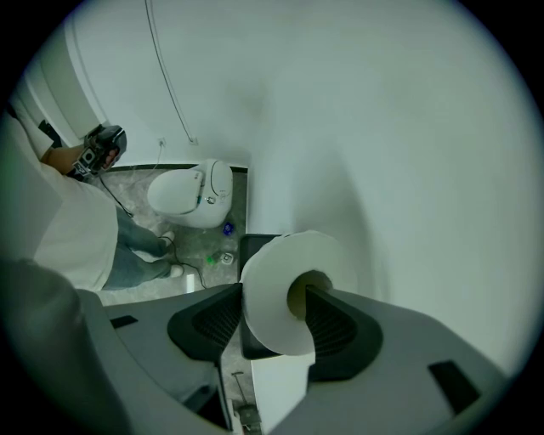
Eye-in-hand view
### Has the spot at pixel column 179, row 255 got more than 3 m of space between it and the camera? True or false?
false

